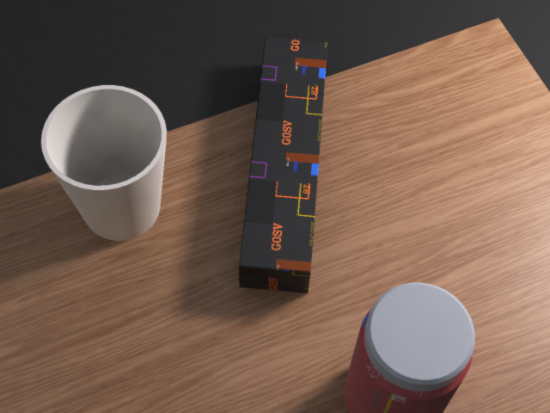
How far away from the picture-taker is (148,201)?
24.08 inches

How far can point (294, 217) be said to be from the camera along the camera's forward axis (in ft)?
2.043

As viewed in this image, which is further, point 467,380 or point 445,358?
point 467,380

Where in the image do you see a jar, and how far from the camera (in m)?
(410,352), 0.495 m

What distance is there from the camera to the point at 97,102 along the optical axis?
0.609m

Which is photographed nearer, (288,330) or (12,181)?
(288,330)

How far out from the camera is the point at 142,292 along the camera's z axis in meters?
0.632

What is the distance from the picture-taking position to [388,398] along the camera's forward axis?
20.26 inches

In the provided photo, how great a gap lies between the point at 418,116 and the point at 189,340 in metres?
0.240

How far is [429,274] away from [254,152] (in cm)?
14.4

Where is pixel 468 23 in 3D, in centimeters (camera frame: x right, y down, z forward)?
(15.3, -14.4, 74.9)

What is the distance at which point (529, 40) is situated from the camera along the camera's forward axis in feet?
2.435

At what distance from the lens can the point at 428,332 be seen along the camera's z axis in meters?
0.501

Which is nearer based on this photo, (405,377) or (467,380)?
(405,377)

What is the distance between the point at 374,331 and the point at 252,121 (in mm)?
247

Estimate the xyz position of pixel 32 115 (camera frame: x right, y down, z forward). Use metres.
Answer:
(-0.179, -0.067, 0.698)

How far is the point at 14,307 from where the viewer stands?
62.5 cm

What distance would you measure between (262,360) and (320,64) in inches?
8.55
